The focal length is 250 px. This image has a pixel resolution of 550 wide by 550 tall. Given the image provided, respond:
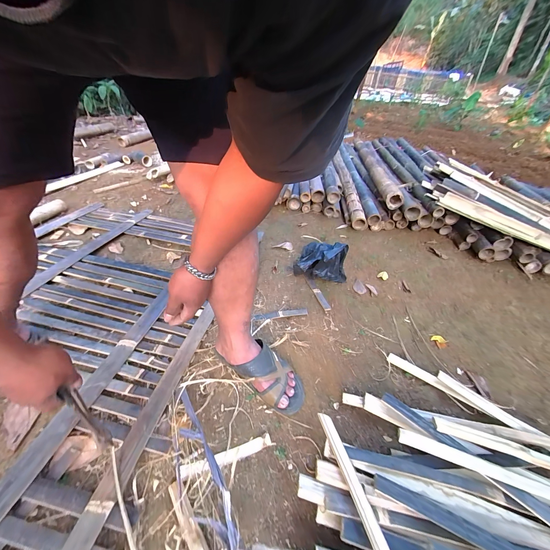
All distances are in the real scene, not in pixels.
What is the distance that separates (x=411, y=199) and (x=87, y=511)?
1.633m

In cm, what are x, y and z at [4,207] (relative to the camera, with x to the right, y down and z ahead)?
(-43.1, -10.8, 40.4)

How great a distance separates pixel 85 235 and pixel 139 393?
0.833m

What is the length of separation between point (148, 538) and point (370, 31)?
2.253ft

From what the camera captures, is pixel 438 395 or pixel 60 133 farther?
pixel 438 395

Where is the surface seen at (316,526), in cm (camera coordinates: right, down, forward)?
(7.2, 43.9, 44.2)

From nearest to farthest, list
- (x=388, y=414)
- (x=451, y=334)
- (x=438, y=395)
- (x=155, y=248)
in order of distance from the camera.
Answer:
(x=388, y=414), (x=438, y=395), (x=451, y=334), (x=155, y=248)

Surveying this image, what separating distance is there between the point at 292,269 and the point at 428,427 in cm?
66.7

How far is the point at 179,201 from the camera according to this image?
1395mm

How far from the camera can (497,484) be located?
0.474m

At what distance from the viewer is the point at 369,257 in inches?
49.47

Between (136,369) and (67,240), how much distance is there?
77.6 centimetres

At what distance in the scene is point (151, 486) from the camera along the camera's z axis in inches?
18.42

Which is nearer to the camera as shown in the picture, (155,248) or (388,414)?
(388,414)

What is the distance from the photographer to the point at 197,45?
170mm

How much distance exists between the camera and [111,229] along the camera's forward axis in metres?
1.100

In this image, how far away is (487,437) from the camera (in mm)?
545

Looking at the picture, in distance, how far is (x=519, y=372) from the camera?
793mm

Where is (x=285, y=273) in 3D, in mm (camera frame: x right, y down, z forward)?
(44, -7, 1031)

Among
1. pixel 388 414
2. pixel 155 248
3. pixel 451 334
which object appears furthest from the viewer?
pixel 155 248

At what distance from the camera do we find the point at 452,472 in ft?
1.594

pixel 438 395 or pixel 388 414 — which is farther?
pixel 438 395

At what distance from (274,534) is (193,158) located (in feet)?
2.074
